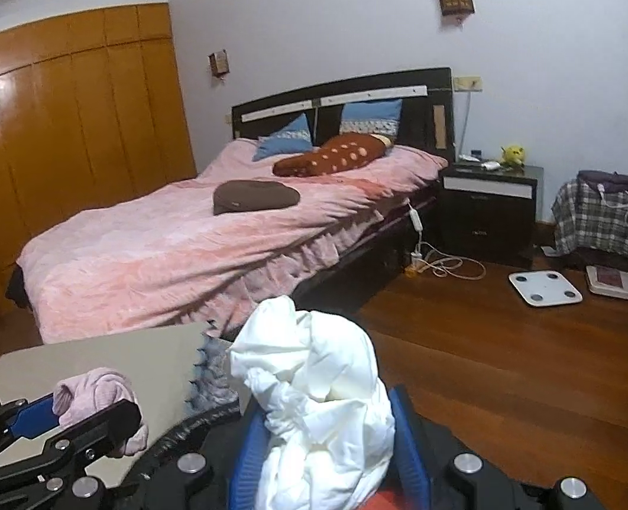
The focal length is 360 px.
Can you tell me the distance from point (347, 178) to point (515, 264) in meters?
0.93

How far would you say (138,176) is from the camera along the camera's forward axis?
3261 millimetres

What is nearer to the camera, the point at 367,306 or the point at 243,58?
the point at 367,306

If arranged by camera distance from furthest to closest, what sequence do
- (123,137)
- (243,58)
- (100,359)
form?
(123,137) > (243,58) > (100,359)

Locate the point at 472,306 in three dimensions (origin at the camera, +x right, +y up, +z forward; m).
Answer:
(0.645, -0.197, 1.369)

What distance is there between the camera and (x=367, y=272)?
149.3 centimetres

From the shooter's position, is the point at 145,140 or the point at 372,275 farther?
the point at 145,140

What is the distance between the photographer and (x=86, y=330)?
0.72 m

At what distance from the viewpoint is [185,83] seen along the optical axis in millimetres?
3347

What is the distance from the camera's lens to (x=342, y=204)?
1337mm

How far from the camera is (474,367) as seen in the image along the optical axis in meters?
1.04

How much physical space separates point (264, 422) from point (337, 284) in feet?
4.07

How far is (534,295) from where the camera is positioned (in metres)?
1.33

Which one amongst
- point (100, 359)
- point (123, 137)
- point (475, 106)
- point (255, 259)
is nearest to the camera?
point (100, 359)

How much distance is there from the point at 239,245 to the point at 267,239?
0.323 feet

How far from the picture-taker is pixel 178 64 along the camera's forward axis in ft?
10.86

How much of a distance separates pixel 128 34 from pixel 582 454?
171.23 inches

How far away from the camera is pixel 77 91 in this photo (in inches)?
101.53

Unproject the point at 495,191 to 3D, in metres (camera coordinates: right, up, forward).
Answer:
(0.847, 0.324, 1.550)

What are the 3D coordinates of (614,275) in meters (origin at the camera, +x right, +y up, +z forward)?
(1.426, -0.034, 1.293)

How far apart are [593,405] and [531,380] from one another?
227 mm

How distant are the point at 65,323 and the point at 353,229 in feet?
3.48

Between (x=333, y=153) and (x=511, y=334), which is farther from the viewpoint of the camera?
(x=333, y=153)
